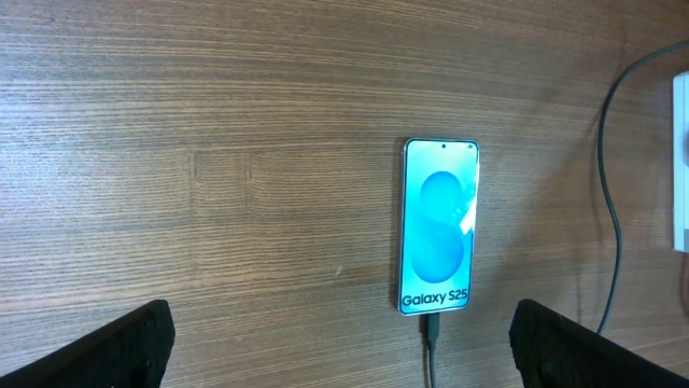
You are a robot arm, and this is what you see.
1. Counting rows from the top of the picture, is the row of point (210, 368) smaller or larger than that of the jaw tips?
larger
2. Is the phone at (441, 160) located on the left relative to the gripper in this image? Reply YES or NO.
NO
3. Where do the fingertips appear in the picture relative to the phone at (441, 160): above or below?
below
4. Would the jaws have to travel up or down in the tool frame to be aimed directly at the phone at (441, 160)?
down
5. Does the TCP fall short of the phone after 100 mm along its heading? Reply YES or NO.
YES
